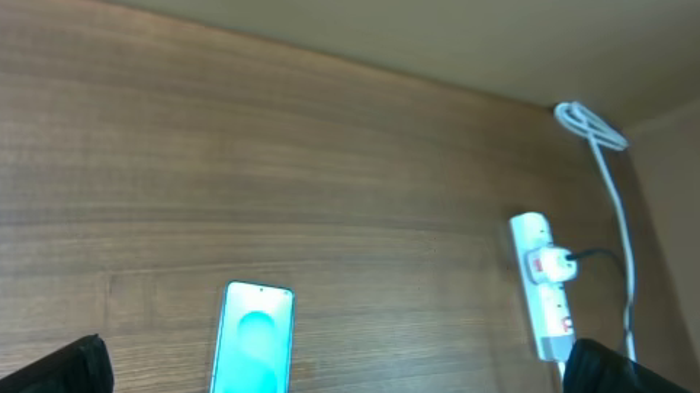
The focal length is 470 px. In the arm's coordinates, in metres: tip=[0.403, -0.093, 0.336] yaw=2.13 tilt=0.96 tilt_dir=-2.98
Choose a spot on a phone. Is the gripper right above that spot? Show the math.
Phone: pixel (249, 389)
Going straight down, the gripper lands at: (126, 383)
Error right in the picture ≈ 0.101 m
Error up in the picture ≈ -0.002 m
Picture right, in the arm's axes = (cos(yaw), sin(yaw)) = (cos(2.13), sin(2.13)) = (-0.531, 0.848)
Picture up, in the arm's axes = (-sin(yaw), cos(yaw)) = (-0.848, -0.531)
Move = error right × picture right + error up × picture up = 0.101 × (-0.531, 0.848) + (-0.002) × (-0.848, -0.531) = (-0.052, 0.087) m
Target = tip + move = (0.403, -0.093) + (-0.052, 0.087) = (0.351, -0.006) m
Length of the move = √((-0.052)² + 0.087²) = 0.101 m
Lined up (within 0.02 m)? 0.101 ≥ 0.02, so no
